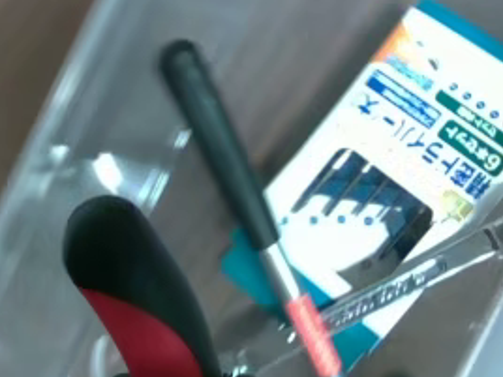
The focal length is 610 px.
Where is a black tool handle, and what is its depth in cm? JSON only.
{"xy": [181, 60], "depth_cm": 22.6}
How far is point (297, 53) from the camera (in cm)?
30.3
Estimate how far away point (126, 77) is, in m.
0.268
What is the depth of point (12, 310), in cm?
33.0
